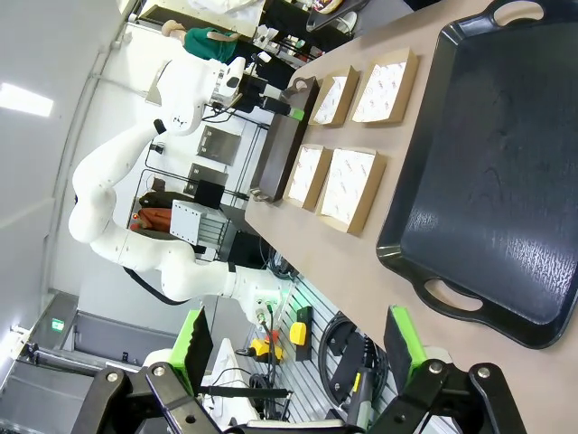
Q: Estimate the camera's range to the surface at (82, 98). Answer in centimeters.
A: Its depth is about 311.0 centimeters.
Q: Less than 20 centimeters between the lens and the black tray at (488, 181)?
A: No
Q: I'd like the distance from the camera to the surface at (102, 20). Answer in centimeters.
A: Roughly 268.8 centimeters from the viewpoint.
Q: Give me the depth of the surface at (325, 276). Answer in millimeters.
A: I'd estimate 604 millimeters.
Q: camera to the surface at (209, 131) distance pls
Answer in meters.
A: Close to 4.069 meters.
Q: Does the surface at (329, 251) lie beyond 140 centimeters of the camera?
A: No
